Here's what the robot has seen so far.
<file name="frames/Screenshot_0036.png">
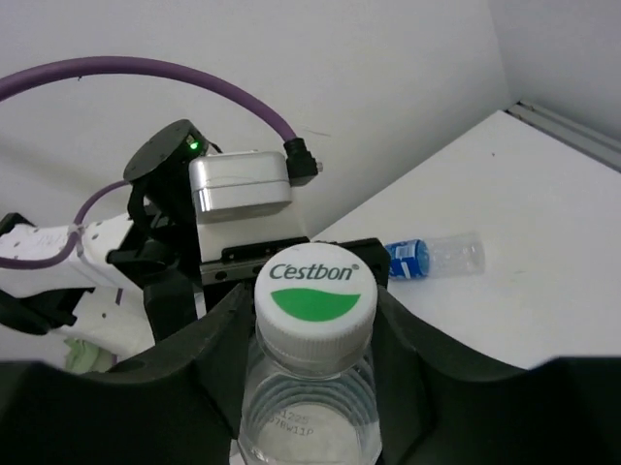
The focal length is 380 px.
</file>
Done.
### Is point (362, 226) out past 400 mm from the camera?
Yes.

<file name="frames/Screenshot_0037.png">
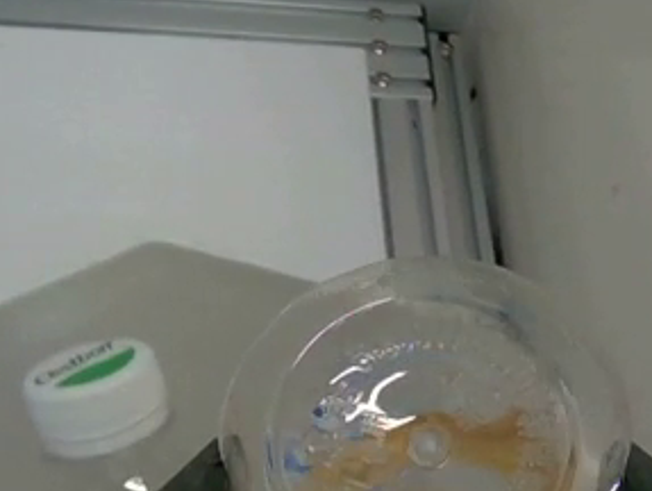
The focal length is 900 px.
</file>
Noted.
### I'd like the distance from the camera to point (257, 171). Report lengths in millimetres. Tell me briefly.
About 581 mm from the camera.

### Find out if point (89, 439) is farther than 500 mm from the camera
No.

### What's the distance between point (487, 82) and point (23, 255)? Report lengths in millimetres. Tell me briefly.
Estimated: 342 mm.

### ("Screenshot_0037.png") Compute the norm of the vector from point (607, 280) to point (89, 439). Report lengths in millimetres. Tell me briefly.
Somewhere around 318 mm.

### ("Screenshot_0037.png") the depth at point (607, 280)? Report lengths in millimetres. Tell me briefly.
Close to 459 mm.

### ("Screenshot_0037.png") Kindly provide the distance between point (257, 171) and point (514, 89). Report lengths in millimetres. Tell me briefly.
About 180 mm.

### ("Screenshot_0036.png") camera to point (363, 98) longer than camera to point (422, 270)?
Yes.

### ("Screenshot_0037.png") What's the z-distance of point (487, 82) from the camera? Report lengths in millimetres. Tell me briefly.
It's roughly 665 mm from the lens.

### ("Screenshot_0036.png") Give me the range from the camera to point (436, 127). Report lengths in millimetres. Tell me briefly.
Somewhere near 900 mm.

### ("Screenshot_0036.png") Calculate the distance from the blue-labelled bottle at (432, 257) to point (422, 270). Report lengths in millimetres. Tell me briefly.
About 42 mm apart.

